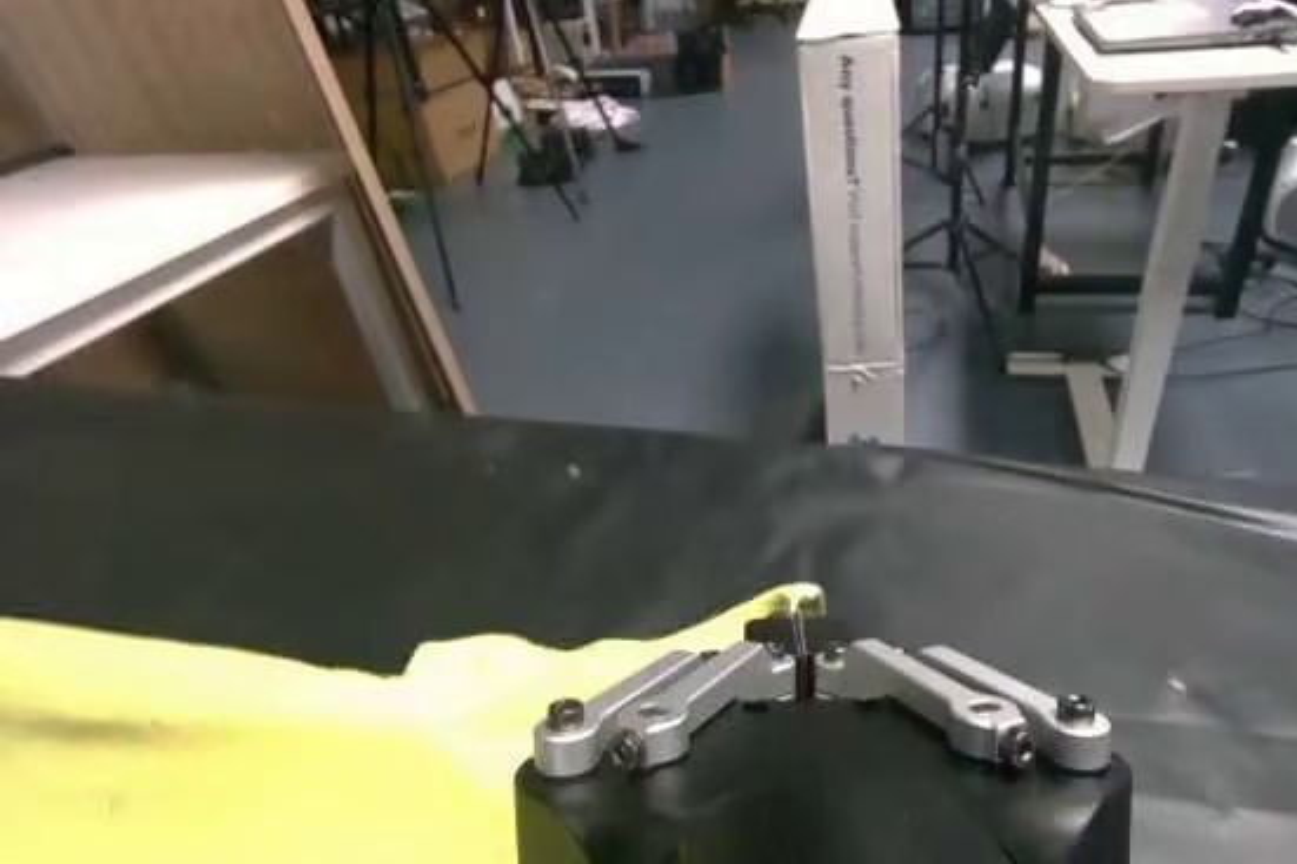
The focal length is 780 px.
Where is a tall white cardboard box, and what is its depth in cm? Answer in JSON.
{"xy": [865, 43], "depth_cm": 86.3}
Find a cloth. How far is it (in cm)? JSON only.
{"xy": [196, 754], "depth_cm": 28.0}
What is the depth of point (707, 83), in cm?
485.2
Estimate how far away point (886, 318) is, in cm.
105.4
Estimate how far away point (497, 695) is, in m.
0.289
